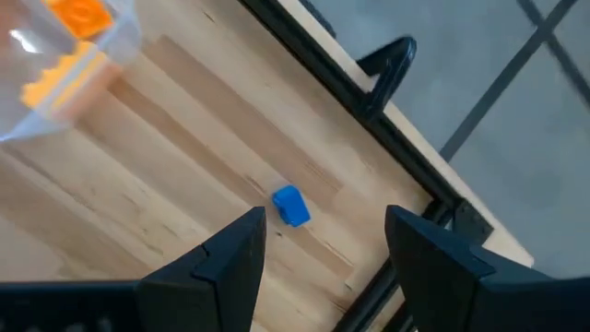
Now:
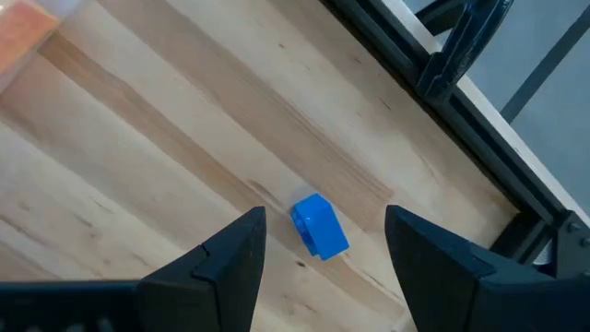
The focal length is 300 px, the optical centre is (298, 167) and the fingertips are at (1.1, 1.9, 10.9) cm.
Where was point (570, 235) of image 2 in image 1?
[463, 214]
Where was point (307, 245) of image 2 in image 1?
[283, 219]
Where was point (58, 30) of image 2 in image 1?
[122, 76]
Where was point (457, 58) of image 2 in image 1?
[381, 96]
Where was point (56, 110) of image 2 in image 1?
[117, 126]
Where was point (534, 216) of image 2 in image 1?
[439, 200]
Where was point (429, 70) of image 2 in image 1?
[364, 103]
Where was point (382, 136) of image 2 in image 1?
[334, 144]
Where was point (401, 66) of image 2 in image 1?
[346, 99]
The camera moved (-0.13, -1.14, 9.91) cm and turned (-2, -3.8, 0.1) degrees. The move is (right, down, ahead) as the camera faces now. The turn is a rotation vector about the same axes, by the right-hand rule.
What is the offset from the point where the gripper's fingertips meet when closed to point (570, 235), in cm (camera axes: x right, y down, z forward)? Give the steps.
Match in image 1: (463, 214)
Lens distortion: small
Without the rotation = (463, 214) rotated by (2, 3.8, -0.1) degrees = (489, 205)
Shift in x = 489 − 570 = -81 px
Pixels from centre = 489 − 298 = 191 px
Depth = (focal length × move right − pixels from centre × move ahead) ÷ shift = (300 × (-0.13) − 191 × 9.91) ÷ (-81) = (-39 − 1892.81) ÷ (-81) = -1931.81 ÷ (-81) = 23.8 cm
Right of the camera ≈ 21.8 cm
Down from the camera ≈ 5.5 cm
From the fingertips = (right, down, depth) − fingertips = (21.8, 5.5, 23.8) − (1.1, 1.9, 10.9) = (20.7, 3.6, 12.9) cm
Between the fingers? no
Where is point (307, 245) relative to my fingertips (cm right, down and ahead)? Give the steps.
Match in image 1: (283, 219)
Lens distortion: small
Without the rotation = (283, 219) rotated by (2, 3.8, -0.1) degrees = (303, 208)
Shift in y = 208 − 245 = -37 px
Pixels from centre = 208 − 167 = 41 px
Depth = (focal length × move down − pixels from centre × move ahead) ÷ shift = (300 × (-1.14) − 41 × 9.91) ÷ (-37) = (-342 − 406.31) ÷ (-37) = -748.31 ÷ (-37) = 20.2 cm
Right of the camera = (x − centre x) × depth ÷ focal length = (307 − 298) × 20.2 ÷ 300 = 0.6 cm
Down from the camera = (y − centre y) × depth ÷ focal length = (245 − 167) × 20.2 ÷ 300 = 5.3 cm
From the fingertips = (right, down, depth) − fingertips = (0.6, 5.3, 20.2) − (1.1, 1.9, 10.9) = (-0.5, 3.4, 9.3) cm
Between the fingers? no
